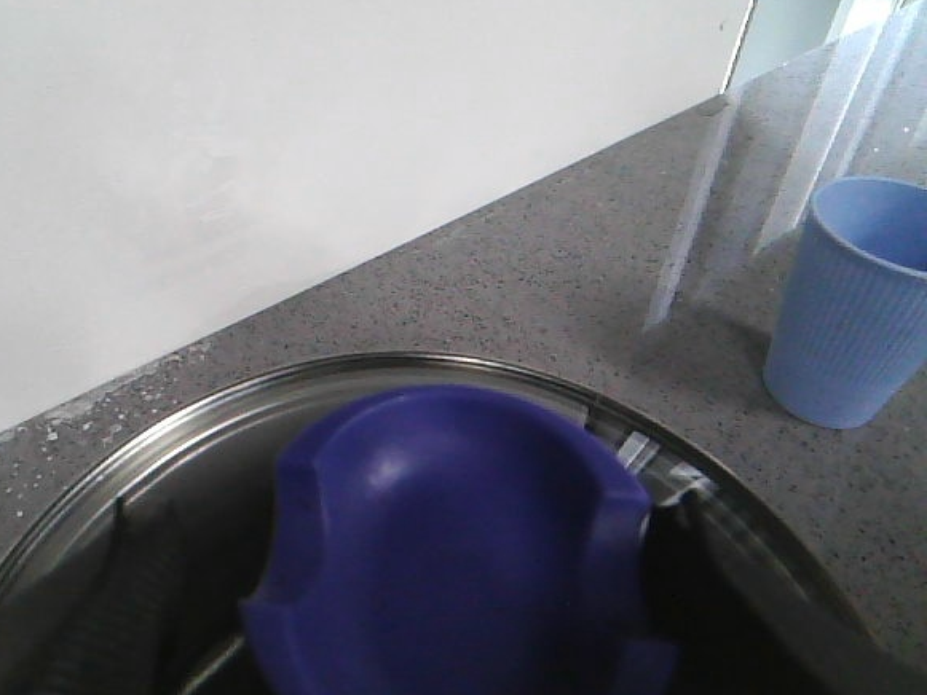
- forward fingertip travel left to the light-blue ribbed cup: 9 in.
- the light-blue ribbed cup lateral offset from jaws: Right 8 in.
